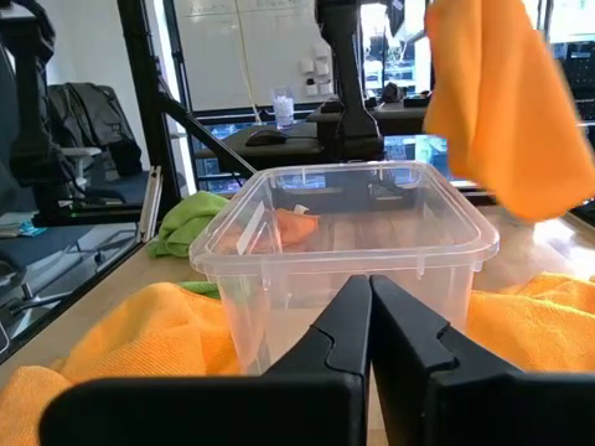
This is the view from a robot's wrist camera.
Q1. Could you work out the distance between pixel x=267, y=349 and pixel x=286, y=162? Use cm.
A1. That's roughly 90.0 cm.

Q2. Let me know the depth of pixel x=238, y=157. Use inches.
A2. It's 30.1 in away.

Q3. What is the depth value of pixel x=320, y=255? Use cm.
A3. 22.3 cm from the camera.

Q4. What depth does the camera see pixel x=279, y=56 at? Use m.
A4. Around 3.277 m.

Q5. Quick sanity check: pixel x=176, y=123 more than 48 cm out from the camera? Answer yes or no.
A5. Yes.

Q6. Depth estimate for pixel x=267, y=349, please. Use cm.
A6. About 25.9 cm from the camera.

